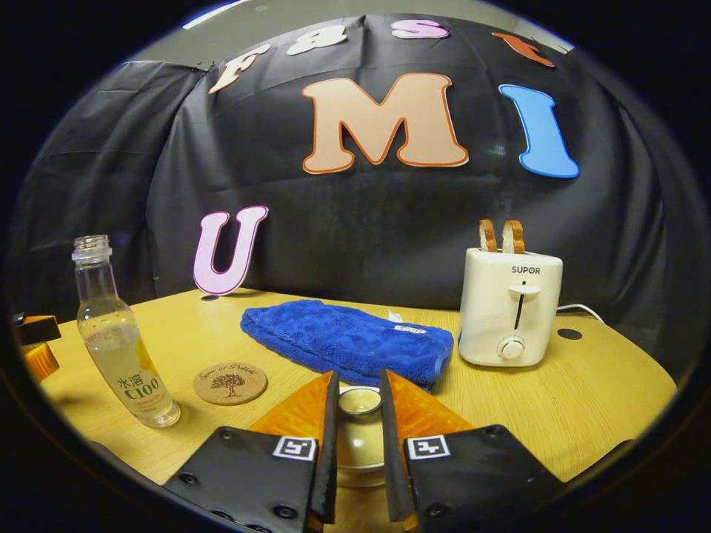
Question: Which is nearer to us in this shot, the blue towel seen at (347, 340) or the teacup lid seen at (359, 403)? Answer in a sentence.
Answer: Checking the blue towel seen at (347, 340) against the teacup lid seen at (359, 403), the one with less depth is the teacup lid.

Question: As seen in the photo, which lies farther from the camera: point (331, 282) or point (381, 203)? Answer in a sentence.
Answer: Seen from the camera, of point (331, 282) and point (381, 203) the further one is point (331, 282).

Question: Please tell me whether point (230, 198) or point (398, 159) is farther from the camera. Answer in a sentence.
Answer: Of point (230, 198) and point (398, 159), the more remote from the camera is point (230, 198).

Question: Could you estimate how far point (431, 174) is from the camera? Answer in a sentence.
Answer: From where the picture was taken, point (431, 174) is about 19.0 inches away.

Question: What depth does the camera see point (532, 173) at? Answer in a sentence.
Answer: Relative to the camera, point (532, 173) sits at a depth of 15.5 inches.

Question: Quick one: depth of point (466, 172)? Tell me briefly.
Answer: Point (466, 172) lies at roughly 17.9 inches from the camera.

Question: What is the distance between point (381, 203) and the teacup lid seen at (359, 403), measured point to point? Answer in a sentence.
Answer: In the real scene, point (381, 203) and the teacup lid seen at (359, 403) are separated by 19.5 inches, point to point.

